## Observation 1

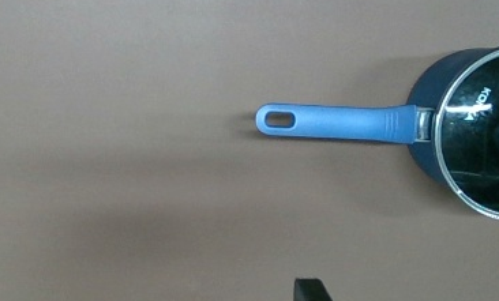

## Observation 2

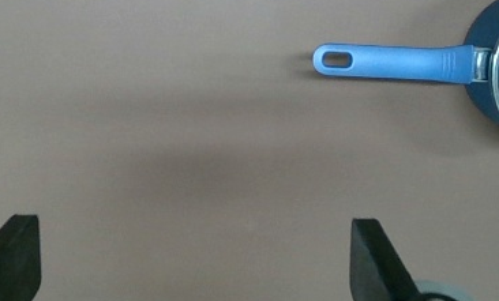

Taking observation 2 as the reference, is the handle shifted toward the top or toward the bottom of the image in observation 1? toward the bottom
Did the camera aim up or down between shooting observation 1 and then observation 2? down
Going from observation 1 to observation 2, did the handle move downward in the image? no
